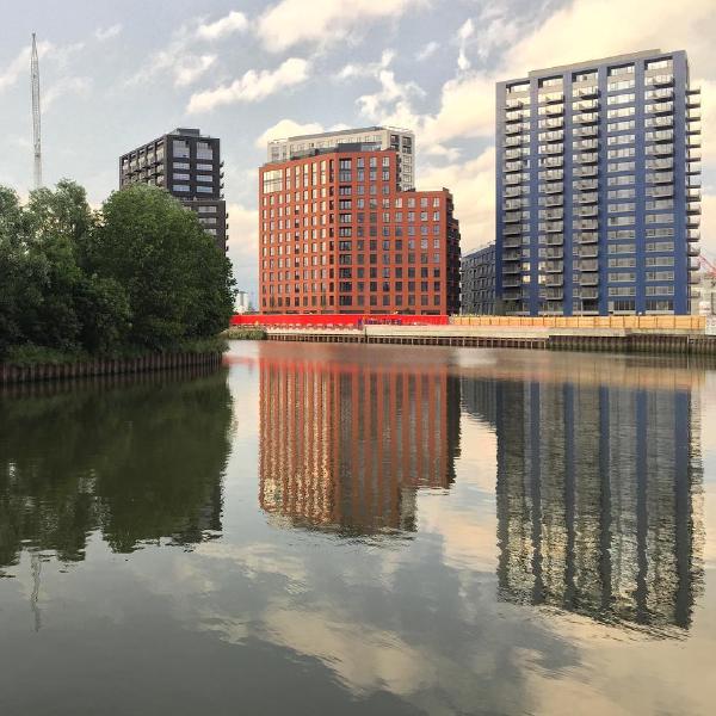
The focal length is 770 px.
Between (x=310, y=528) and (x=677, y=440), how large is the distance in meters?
21.7

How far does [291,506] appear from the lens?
22453 millimetres

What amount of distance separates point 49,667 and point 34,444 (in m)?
23.8

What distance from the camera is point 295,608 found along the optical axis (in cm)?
1442

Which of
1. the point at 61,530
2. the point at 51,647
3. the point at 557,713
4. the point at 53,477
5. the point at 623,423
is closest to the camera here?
the point at 557,713

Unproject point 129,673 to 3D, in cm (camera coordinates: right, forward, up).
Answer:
(-356, 1193, -491)

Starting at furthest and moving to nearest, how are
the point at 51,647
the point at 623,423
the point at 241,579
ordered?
1. the point at 623,423
2. the point at 241,579
3. the point at 51,647

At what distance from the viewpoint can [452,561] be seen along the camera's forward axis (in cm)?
1728

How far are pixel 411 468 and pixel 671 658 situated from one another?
645 inches

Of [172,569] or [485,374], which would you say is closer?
[172,569]

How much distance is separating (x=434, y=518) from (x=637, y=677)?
9.60 meters

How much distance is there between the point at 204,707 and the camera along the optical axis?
1095cm

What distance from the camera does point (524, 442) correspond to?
34.5 metres

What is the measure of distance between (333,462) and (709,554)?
576 inches

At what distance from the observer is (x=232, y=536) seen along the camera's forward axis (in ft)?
63.4

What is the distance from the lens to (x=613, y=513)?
2166 cm

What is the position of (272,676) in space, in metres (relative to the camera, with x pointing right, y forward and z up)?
(-1.31, 11.78, -4.89)

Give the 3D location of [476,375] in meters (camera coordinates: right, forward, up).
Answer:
(11.89, 76.75, -1.73)

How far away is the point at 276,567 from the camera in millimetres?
16750

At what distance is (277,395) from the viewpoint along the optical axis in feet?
185

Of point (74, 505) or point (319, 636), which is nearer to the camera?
point (319, 636)

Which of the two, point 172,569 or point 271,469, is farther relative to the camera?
point 271,469

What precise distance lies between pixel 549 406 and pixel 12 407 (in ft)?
111
